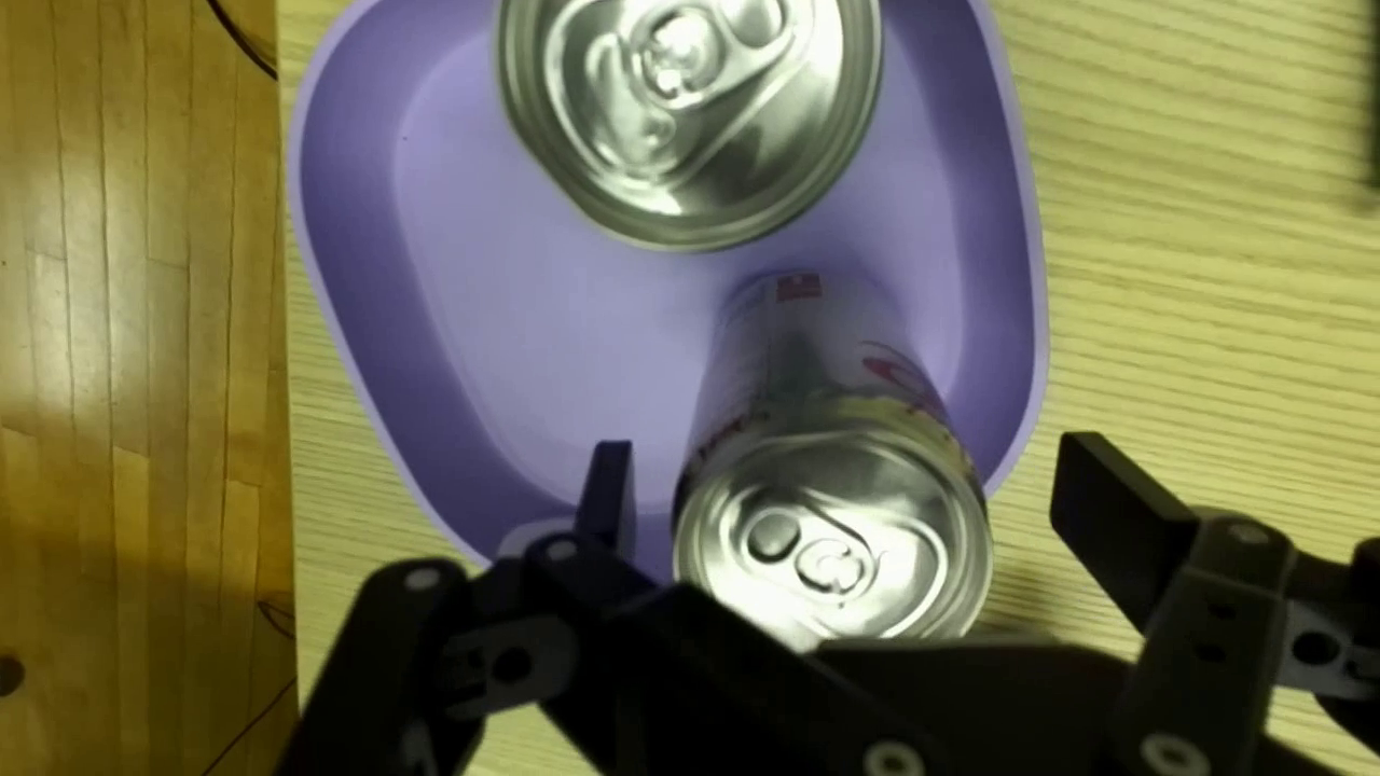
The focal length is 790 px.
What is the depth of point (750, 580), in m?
0.135
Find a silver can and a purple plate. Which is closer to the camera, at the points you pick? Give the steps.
Silver can: at (831, 508), depth ≈ 12.9 cm
Purple plate: at (520, 327), depth ≈ 23.9 cm
Comparison: 12.9 < 23.9
Closer: silver can
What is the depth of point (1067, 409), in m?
0.232
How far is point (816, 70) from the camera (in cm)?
11.2
